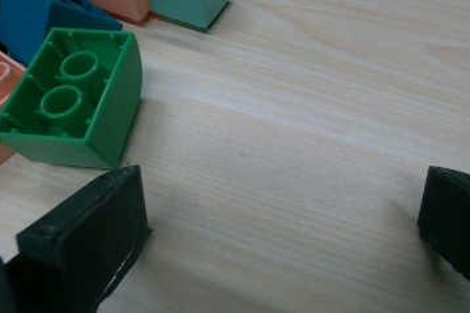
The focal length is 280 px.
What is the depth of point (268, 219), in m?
0.098
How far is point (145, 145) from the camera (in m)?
0.112
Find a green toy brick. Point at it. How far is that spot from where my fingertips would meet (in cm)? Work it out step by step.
Where the fingertips would meet: pixel (279, 172), depth ≈ 11.2 cm
Green toy brick: pixel (64, 120), depth ≈ 9.2 cm
Ahead = object depth - fingertip depth = 9.2 - 11.2 = -2.0 cm
Right of the fingertips ≈ -7.2 cm
Down from the fingertips ≈ -1.8 cm
Total distance = sqrt(ahead^2 + right^2 + down^2) = sqrt((-2.0)^2 + (-7.2)^2 + (-1.8)^2) = 7.7 cm
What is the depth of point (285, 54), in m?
0.134
